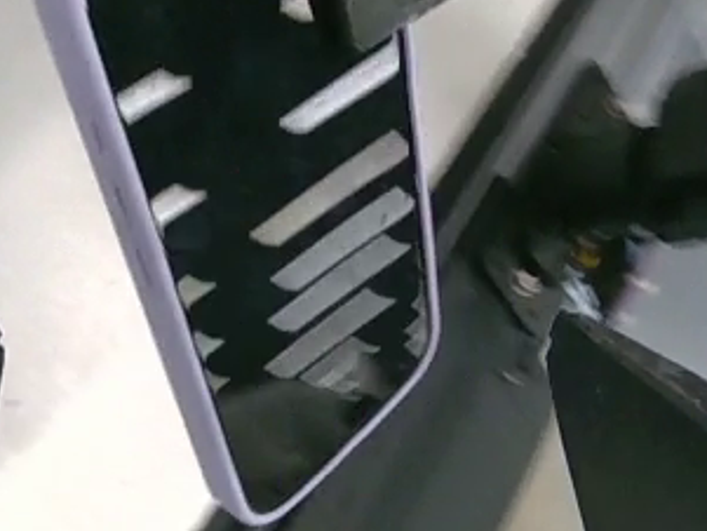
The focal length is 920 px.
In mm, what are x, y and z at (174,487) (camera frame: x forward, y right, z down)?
(385, -75, 92)

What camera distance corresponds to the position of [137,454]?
1.225 ft

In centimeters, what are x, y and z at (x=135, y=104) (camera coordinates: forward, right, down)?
(14.5, -3.5, -2.6)

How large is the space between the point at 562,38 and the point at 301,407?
47.4 cm

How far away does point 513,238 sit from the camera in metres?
0.553

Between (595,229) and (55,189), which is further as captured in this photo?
(595,229)

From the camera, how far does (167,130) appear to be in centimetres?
15.2

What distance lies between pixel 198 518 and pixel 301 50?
0.897ft

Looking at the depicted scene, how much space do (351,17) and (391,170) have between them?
0.144 ft

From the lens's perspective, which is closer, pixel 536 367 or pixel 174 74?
pixel 174 74

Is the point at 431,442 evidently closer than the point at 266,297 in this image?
No

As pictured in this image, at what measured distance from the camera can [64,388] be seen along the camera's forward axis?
0.352 m

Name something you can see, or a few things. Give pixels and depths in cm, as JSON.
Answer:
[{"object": "lavender case", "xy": [64, 1], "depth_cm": 12.7}, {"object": "black screen", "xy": [254, 189], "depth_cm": 17.4}]

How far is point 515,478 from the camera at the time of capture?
1.774 feet

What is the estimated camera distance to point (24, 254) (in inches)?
13.53

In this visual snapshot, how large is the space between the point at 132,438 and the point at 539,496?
28.1cm

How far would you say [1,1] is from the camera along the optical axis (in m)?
0.342

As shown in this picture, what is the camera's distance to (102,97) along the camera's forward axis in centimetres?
13.9
